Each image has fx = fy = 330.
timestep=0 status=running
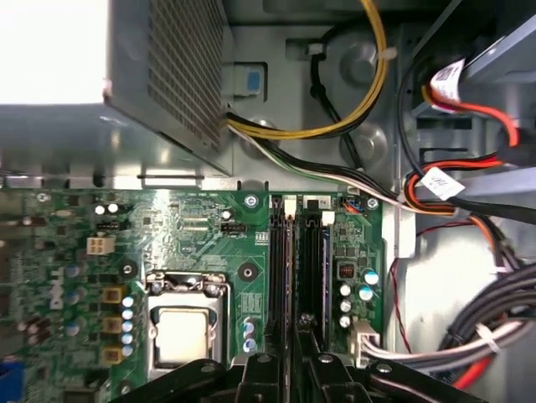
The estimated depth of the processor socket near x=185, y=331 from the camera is 197 mm.
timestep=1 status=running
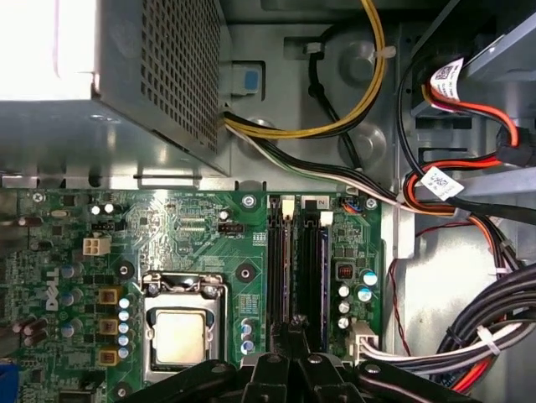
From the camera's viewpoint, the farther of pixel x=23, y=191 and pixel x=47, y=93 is pixel x=23, y=191.
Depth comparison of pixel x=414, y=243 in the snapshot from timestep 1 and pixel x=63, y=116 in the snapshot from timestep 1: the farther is pixel x=414, y=243 in the snapshot from timestep 1.
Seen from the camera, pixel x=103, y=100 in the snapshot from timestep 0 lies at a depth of 63 mm.
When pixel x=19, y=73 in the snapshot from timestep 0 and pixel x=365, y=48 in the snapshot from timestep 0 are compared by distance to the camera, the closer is pixel x=19, y=73 in the snapshot from timestep 0.
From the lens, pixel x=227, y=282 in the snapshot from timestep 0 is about 202 mm away.
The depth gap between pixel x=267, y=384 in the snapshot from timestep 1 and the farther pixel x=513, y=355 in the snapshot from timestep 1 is 124 mm.
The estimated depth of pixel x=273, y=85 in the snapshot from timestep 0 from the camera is 213 mm.
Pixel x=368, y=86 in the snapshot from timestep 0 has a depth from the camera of 209 mm.
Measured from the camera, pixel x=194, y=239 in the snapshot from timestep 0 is 204 mm away.
